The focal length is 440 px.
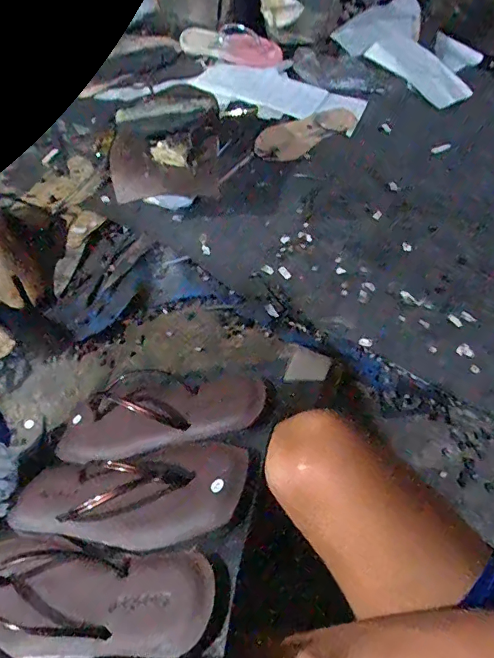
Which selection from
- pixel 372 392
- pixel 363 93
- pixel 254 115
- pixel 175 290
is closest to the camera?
pixel 372 392

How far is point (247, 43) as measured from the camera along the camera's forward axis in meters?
1.077

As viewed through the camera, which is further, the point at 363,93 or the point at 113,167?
the point at 363,93

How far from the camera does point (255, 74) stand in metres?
1.072

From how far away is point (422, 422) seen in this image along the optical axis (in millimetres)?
616

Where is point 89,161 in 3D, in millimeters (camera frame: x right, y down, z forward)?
(-315, -335, 886)

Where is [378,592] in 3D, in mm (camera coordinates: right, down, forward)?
(101, 203, 341)

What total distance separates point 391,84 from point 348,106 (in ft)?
0.498

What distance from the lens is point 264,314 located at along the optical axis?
2.271 ft

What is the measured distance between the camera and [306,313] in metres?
0.695

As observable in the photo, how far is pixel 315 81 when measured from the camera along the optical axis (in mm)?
1047

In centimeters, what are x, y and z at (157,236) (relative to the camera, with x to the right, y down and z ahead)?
(-15.4, -16.0, 76.7)

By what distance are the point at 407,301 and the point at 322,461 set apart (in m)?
0.418

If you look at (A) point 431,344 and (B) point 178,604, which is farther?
(A) point 431,344

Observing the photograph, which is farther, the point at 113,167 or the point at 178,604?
the point at 113,167

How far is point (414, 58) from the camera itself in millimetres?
1141

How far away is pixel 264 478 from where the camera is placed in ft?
1.247

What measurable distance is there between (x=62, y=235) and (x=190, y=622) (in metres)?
0.626

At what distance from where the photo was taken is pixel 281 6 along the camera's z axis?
102.6cm

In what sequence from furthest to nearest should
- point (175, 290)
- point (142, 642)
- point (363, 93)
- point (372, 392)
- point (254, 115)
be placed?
point (363, 93) > point (254, 115) > point (175, 290) > point (372, 392) > point (142, 642)

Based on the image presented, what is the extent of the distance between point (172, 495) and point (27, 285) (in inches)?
18.05

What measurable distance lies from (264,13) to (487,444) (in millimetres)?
1054

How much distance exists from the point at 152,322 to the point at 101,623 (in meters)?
0.432
